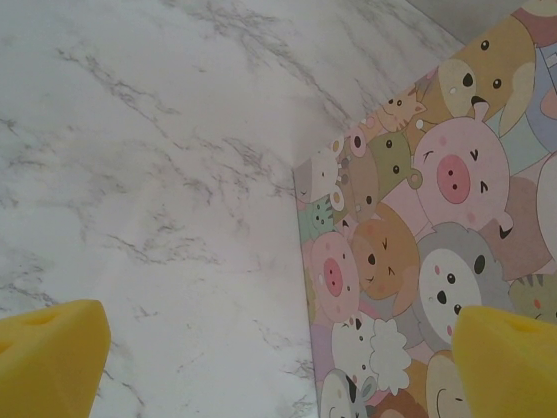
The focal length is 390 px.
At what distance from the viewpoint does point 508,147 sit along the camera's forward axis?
0.183 metres

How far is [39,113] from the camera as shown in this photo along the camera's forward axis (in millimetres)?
269

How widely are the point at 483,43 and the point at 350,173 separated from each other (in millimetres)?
119

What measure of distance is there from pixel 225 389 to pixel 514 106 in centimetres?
24.9

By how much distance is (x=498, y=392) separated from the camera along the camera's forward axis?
0.256 feet

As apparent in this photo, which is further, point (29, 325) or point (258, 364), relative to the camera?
point (258, 364)

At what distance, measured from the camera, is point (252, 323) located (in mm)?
299

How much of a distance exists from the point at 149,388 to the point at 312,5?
0.408 meters

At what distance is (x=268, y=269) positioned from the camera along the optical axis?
318 mm

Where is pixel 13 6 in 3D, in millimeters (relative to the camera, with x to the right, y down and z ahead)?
(-195, -149, 280)

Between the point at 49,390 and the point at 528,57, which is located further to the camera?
the point at 528,57

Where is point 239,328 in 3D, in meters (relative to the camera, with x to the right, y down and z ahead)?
(-0.029, 0.089, 0.293)

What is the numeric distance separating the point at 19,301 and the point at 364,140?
244mm

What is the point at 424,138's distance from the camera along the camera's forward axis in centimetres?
22.7

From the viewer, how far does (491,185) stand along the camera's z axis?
0.626 feet

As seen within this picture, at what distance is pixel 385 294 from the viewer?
0.253 metres

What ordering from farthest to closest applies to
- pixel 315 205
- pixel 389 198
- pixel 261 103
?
pixel 261 103 > pixel 315 205 > pixel 389 198

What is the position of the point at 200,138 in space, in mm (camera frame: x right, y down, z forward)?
(-65, -58, 322)

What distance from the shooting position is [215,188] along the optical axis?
0.316 meters

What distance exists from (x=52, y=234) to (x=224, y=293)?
0.408 ft

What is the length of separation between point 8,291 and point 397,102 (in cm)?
26.6

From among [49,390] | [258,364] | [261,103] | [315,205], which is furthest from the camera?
[261,103]

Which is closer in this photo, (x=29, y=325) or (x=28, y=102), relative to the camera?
(x=29, y=325)
